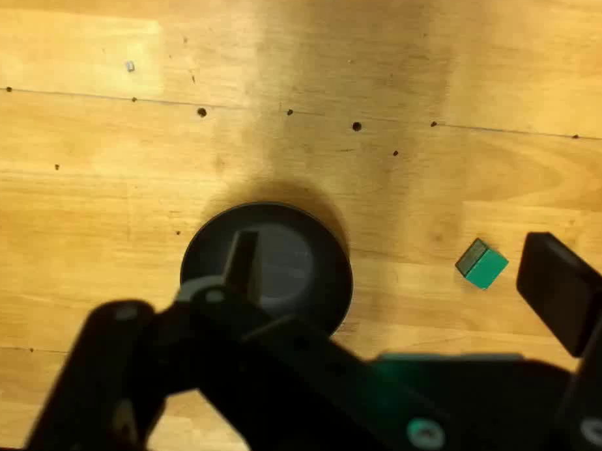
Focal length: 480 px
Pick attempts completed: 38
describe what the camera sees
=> A black gripper is over a wooden surface, with a round dark dish partly behind it and a small block off to the right.
Between pixel 47,434 and pixel 288,258, what's closest to the camera?
=> I'd say pixel 47,434.
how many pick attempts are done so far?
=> 38 pick attempts have been completed.
Checking: how far is the bowl @ 304,252 from my camera right now in centimetres? No need to be exact.
=> Its depth is about 52 centimetres.
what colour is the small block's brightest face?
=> Green
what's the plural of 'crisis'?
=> Crises
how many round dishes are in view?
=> There is one round dish.
Need depth of pixel 219,131 from the camera. Answer in centimetres. No need to be exact.
=> About 51 centimetres.
How far is pixel 219,131 to pixel 369,332 in centimetres? No need to be exact.
=> The distance is about 28 centimetres.
